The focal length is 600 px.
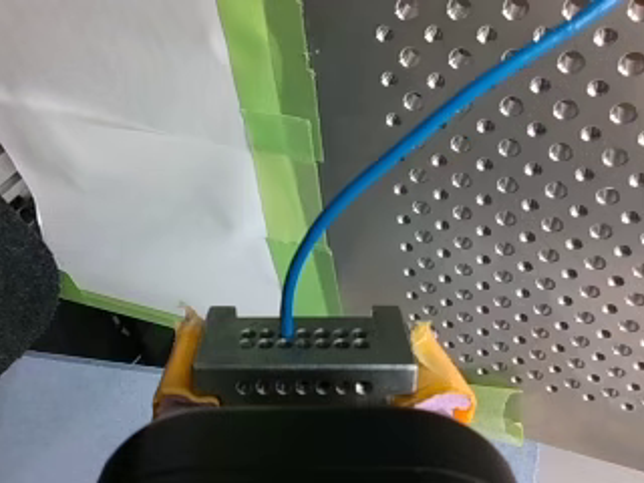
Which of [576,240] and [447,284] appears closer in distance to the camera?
[576,240]

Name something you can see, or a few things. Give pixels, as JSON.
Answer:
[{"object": "cable", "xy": [393, 155]}]

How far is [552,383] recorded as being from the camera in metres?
0.362

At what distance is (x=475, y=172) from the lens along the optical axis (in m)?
0.278

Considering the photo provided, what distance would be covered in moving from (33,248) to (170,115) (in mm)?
267

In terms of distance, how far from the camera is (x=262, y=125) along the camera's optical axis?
30.9cm

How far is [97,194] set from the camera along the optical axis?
443 mm

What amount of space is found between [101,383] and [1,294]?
4.53 inches

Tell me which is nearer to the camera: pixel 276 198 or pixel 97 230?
pixel 276 198

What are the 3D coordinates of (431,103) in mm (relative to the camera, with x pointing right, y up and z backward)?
(46, 58, -262)

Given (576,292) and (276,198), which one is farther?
(276,198)

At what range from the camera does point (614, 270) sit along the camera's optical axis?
28.6 cm

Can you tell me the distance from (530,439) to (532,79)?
0.898 ft

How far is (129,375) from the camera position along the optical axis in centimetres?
50.9

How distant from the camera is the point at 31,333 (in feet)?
1.753

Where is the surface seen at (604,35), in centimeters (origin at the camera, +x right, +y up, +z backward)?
(9.7, 7.1, -21.7)

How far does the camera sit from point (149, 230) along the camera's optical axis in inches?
17.22

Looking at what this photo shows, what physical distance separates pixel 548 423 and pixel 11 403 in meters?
0.500
